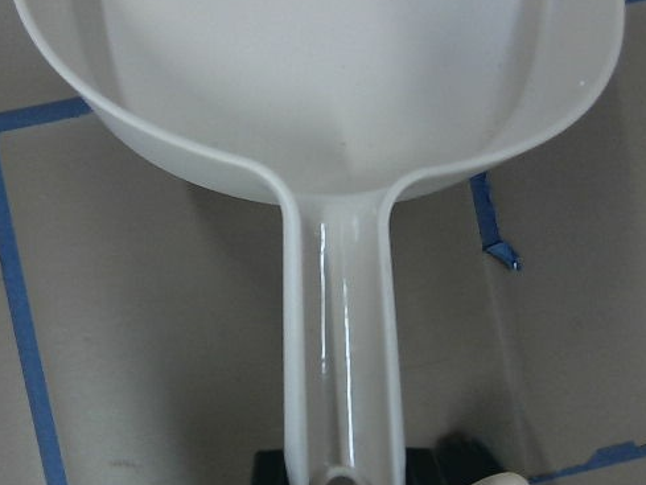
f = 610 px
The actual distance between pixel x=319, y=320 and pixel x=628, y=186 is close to 23.9 centimetres.
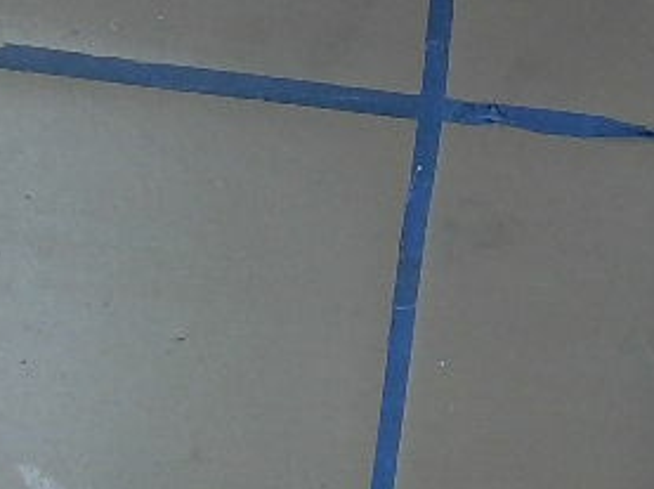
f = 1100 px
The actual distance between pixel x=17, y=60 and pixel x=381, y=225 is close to 16.2 centimetres.
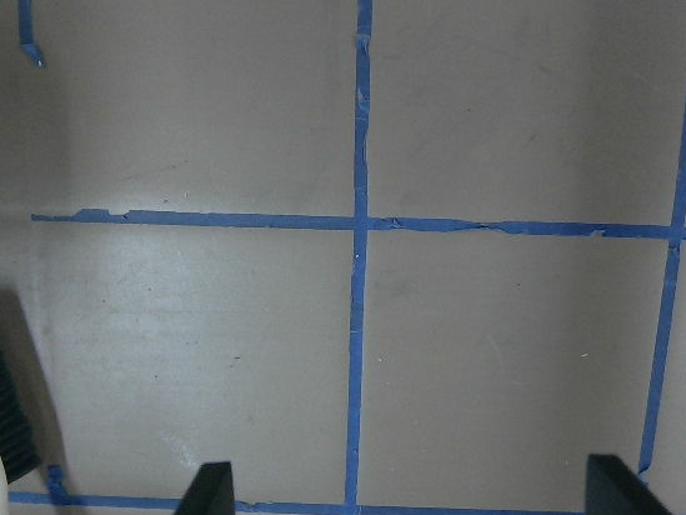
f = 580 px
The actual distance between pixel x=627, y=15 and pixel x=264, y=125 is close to 27.0 centimetres.
